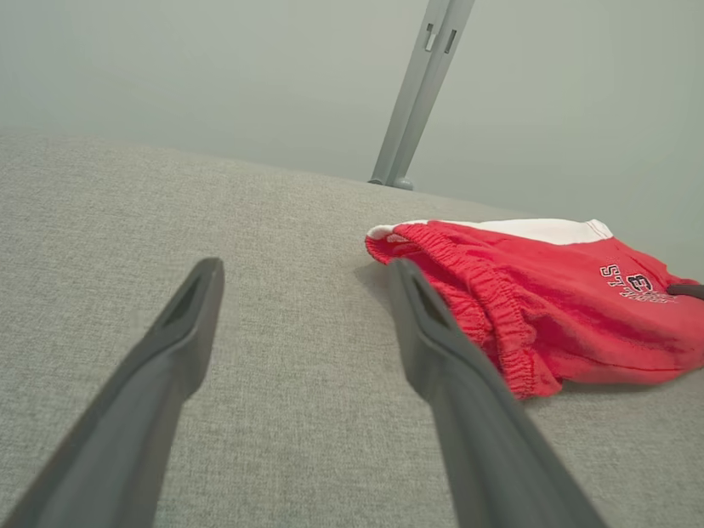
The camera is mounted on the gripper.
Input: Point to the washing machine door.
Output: The camera can't see the washing machine door from here.
